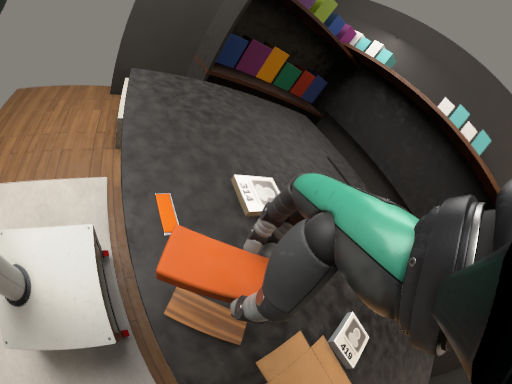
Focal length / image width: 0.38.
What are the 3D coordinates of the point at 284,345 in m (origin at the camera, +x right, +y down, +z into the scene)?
(0.055, 0.298, 0.290)

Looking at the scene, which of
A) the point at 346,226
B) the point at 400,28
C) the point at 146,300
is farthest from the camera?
the point at 400,28

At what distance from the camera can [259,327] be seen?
30.1cm

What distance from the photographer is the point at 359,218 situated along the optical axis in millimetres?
76

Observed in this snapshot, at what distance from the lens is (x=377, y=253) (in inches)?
2.39

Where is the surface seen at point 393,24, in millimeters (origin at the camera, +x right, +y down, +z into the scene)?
(1380, -1681, 1051)

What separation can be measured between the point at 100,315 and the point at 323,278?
723 millimetres

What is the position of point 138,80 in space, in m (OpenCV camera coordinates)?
(-0.505, -0.479, 0.627)

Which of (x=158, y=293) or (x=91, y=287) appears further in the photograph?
(x=91, y=287)

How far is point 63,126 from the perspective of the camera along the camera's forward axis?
0.977 metres

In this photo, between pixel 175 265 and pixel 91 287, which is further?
pixel 91 287

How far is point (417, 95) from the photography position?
35.38 inches

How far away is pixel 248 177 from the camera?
53.9cm

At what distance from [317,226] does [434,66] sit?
80.59 inches

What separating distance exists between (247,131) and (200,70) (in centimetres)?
67.1

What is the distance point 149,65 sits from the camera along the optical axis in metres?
1.523

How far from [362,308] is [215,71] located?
4.359 feet

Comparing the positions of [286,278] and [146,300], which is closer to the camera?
[286,278]

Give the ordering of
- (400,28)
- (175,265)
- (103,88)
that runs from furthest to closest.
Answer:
1. (103,88)
2. (400,28)
3. (175,265)

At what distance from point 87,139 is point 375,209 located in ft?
5.755

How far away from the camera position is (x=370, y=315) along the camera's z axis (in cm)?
44.9

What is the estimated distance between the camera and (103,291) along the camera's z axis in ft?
1.596

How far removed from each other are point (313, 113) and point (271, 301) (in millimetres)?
1881
